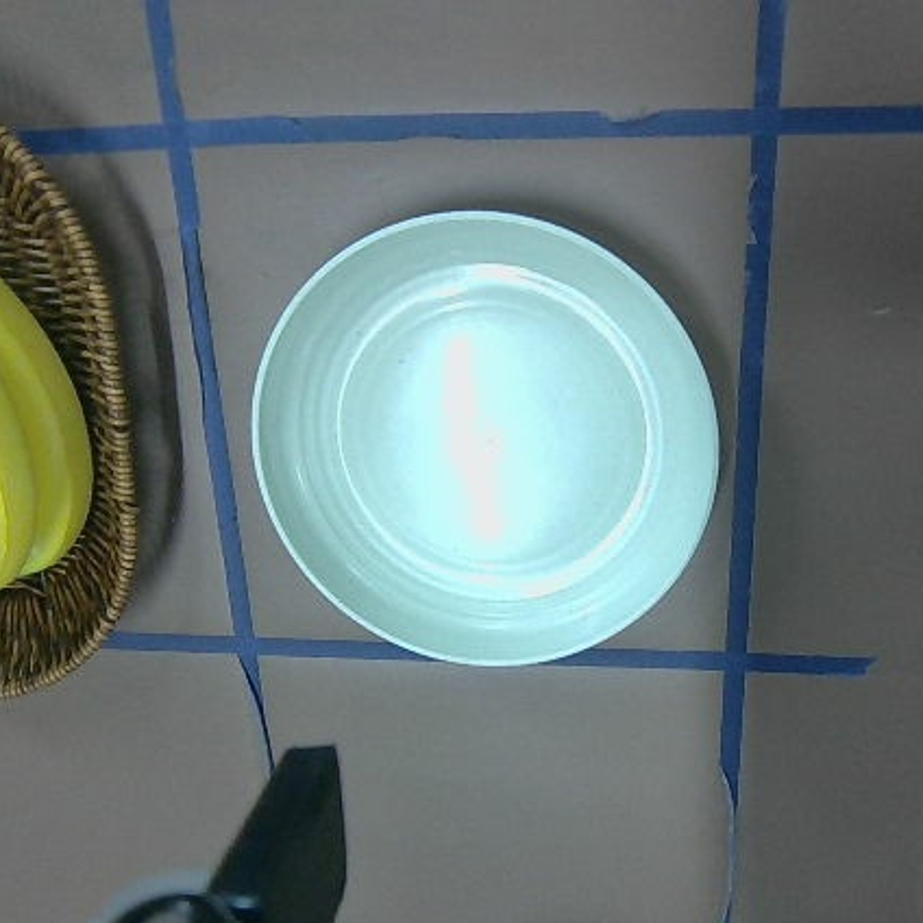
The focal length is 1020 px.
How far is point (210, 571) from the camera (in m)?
0.485
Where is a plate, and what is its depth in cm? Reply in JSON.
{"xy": [484, 429], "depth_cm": 43.9}
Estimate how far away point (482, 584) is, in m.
0.462
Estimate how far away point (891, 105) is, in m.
0.386
